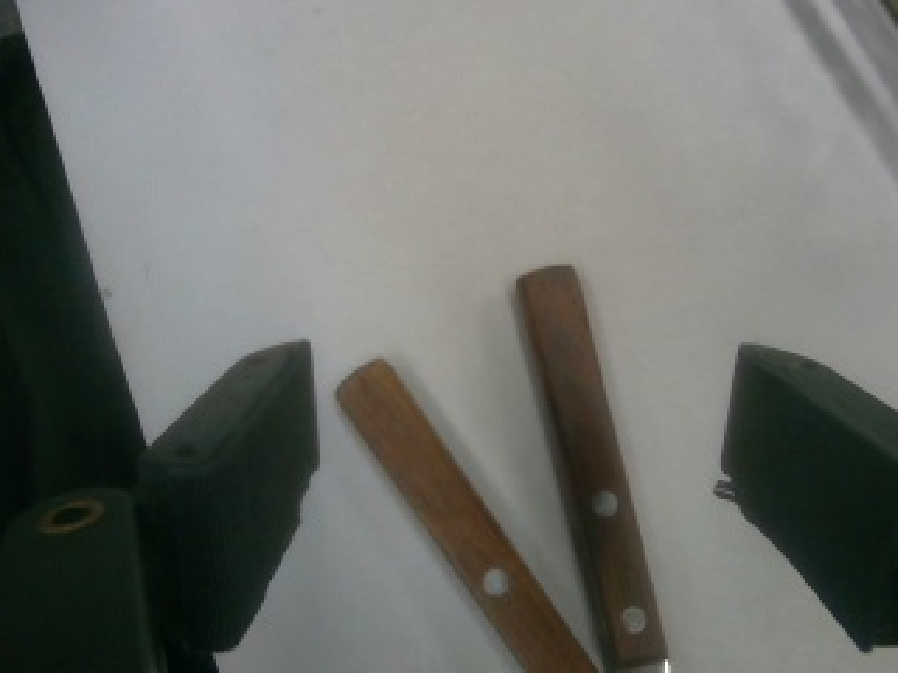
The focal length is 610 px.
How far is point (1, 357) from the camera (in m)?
0.21
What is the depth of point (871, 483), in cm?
6.4
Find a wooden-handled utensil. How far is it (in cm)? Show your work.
Position in the image: (590, 472)
Edge pixels: (559, 475), (621, 460)
Span in the image = √((621 - 559)² + (475 - 460)²) = 64 px
Real span ≈ 1.6 cm
Depth = focal length × real span / span in the image = 610 × 1.6 / 64 = 15.2 cm
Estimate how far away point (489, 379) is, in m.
0.16
